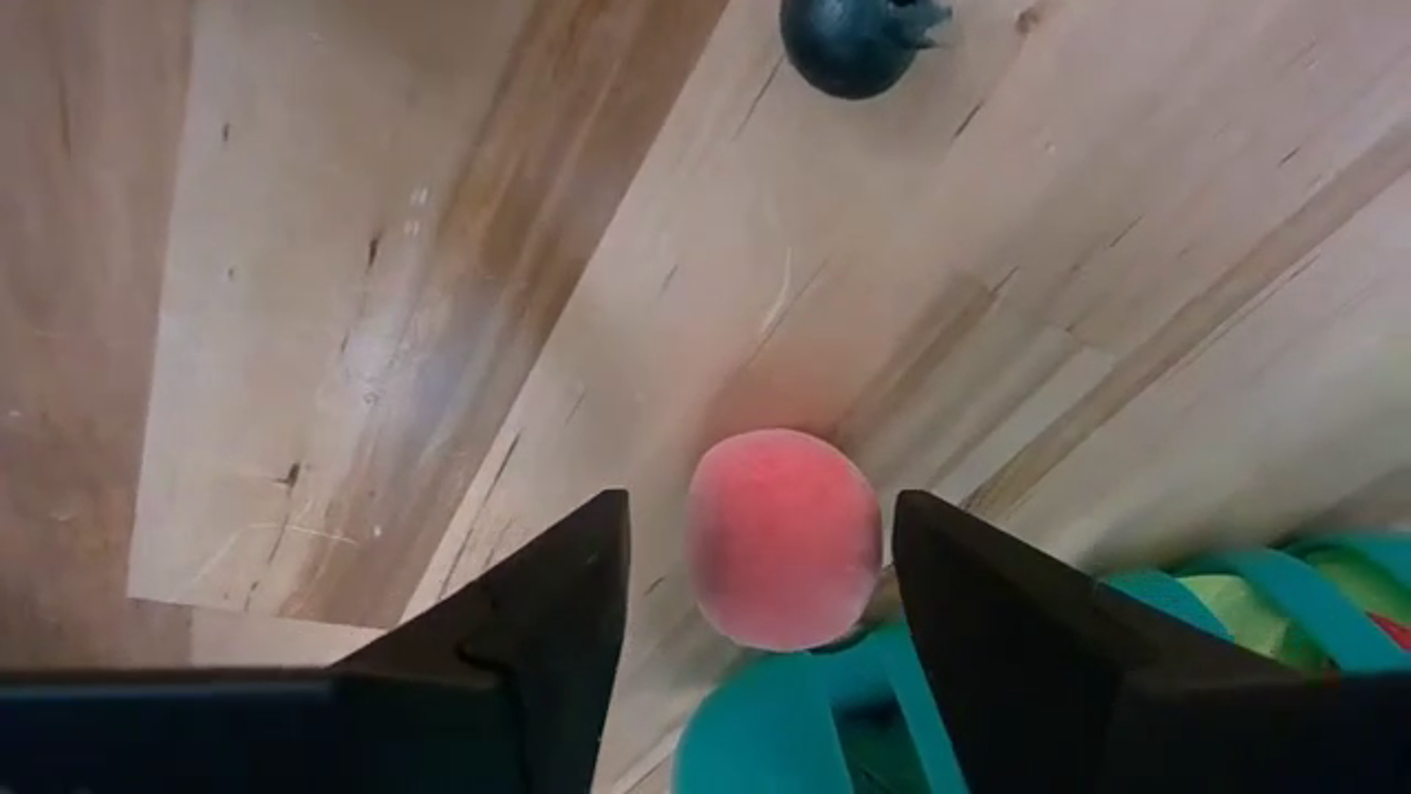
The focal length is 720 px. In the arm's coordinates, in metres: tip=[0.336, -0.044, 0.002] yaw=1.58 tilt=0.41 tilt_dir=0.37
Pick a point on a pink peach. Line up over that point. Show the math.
Pink peach: pixel (785, 537)
Spot straight below the gripper: (776, 527)
Offset right in the picture ≈ -0.001 m
Offset up in the picture ≈ 0.008 m
Picture right, in the arm's axes = (cos(yaw), sin(yaw)) = (cos(1.58), sin(1.58)) = (-0.009, 1.000)
Picture up, in the arm's axes = (-sin(yaw), cos(yaw)) = (-1.000, -0.009)
Move = offset right × picture right + offset up × picture up = -0.001 × (-0.009, 1.000) + 0.008 × (-1.000, -0.009) = (-0.008, -0.001) m
Goal = tip + move = (0.336, -0.044) + (-0.008, -0.001) = (0.328, -0.045) m
Distance to move = √((-0.008)² + (-0.001)²) = 0.008 m
Lined up already (within 0.02 m)? 0.008 < 0.02, so yes
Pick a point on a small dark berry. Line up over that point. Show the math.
Small dark berry: pixel (856, 34)
Spot straight below the gripper: (776, 527)
Offset right in the picture ≈ 0.005 m
Offset up in the picture ≈ 0.069 m
Picture right, in the arm's axes = (cos(yaw), sin(yaw)) = (cos(1.58), sin(1.58)) = (-0.009, 1.000)
Picture up, in the arm's axes = (-sin(yaw), cos(yaw)) = (-1.000, -0.009)
Move = offset right × picture right + offset up × picture up = 0.005 × (-0.009, 1.000) + 0.069 × (-1.000, -0.009) = (-0.069, 0.004) m
Goal = tip + move = (0.336, -0.044) + (-0.069, 0.004) = (0.267, -0.040) m
Distance to move = √((-0.069)² + 0.004²) = 0.069 m
Lined up already (within 0.02 m)? 0.069 ≥ 0.02, so no
